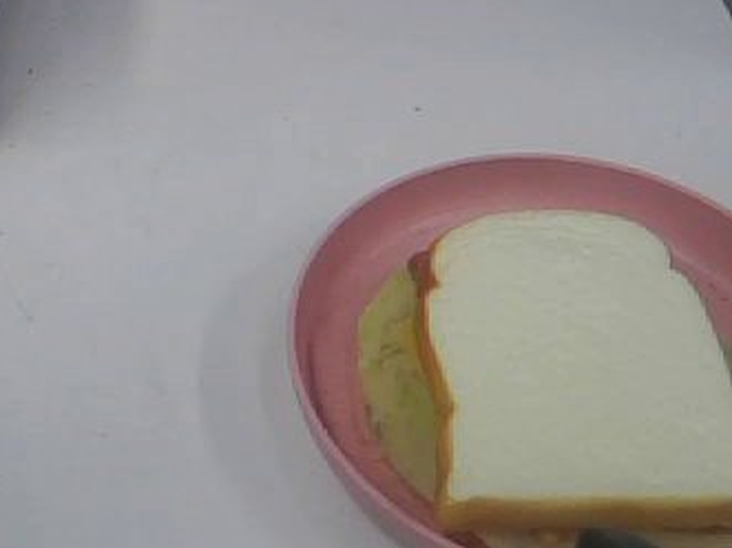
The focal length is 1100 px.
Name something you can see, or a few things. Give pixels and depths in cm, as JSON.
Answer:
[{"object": "sandwich", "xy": [591, 376], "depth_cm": 39.1}, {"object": "round pink plate", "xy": [339, 303], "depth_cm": 45.2}]

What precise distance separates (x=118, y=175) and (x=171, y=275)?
0.234 feet

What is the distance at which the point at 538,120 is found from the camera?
567 millimetres

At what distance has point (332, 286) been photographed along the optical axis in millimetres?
455

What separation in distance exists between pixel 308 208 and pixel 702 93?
0.217 m

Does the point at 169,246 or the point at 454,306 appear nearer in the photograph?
the point at 454,306

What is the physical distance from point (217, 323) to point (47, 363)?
0.072 m

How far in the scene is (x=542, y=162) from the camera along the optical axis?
0.493 metres

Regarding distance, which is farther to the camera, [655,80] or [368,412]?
[655,80]

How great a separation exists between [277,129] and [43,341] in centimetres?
16.9

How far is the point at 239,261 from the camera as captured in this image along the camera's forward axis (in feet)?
1.591

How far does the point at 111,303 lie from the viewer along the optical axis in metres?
0.463

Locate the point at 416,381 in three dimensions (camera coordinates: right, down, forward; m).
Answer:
(0.019, 0.040, 0.410)

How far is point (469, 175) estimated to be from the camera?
0.490m

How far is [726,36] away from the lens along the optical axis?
2.048 ft

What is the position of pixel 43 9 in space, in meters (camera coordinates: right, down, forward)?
(-0.179, -0.147, 0.607)

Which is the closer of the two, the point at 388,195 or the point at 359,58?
the point at 388,195

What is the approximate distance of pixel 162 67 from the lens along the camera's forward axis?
57.8 cm
